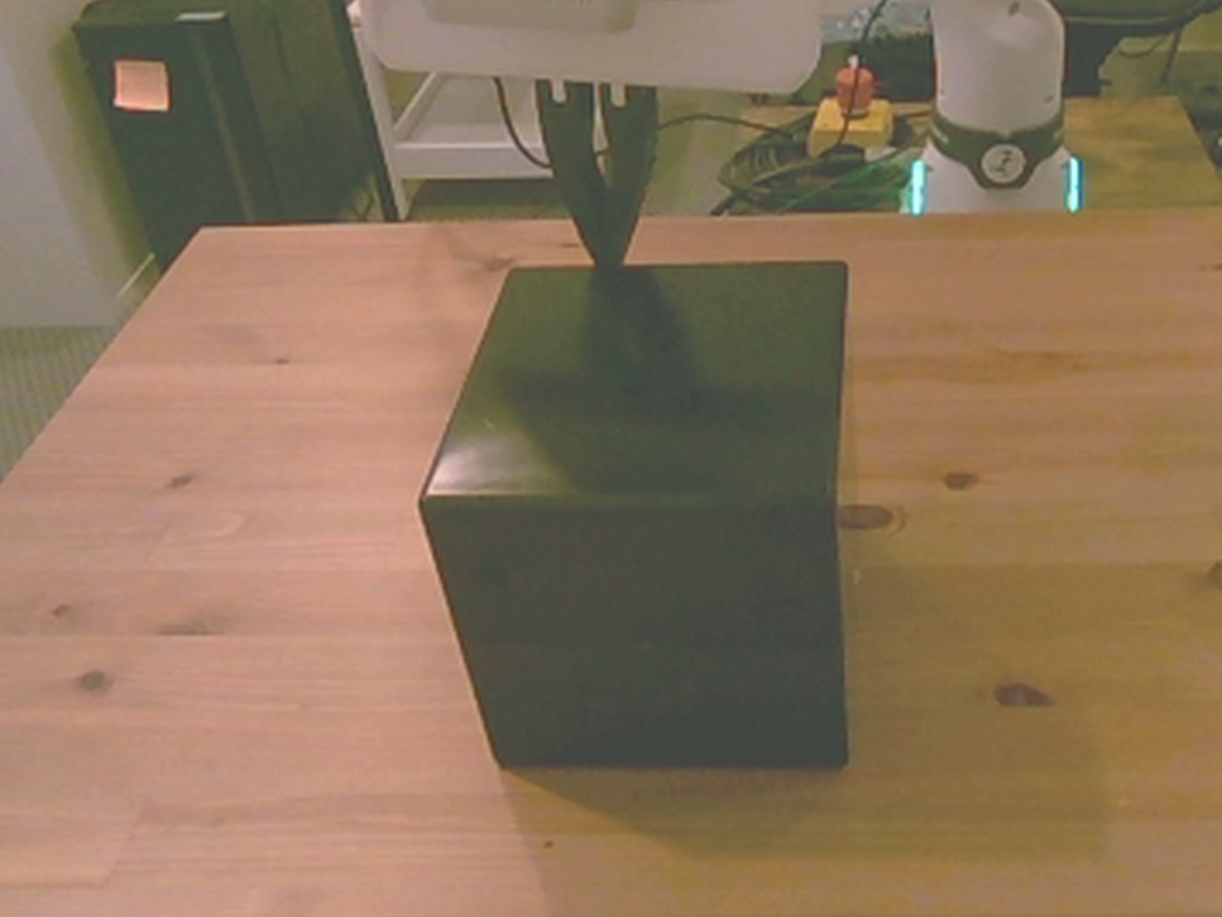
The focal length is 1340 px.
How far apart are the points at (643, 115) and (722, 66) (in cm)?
5.6
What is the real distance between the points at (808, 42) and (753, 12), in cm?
2.6
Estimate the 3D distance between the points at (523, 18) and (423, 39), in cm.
4.9
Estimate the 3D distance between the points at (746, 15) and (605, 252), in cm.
14.0
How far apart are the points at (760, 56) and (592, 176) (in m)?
0.107
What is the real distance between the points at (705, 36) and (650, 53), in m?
0.026
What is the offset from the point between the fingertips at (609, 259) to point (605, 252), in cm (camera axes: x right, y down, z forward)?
0.0, -0.3, -1.4
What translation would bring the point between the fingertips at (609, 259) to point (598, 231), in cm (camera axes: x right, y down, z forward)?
-0.3, -1.2, -1.3
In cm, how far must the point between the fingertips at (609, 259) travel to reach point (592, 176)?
4.6
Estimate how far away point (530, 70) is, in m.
0.585
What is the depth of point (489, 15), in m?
0.567
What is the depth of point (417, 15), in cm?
57.5
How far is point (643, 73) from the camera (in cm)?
56.6
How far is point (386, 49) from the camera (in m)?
0.587
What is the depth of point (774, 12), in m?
0.539
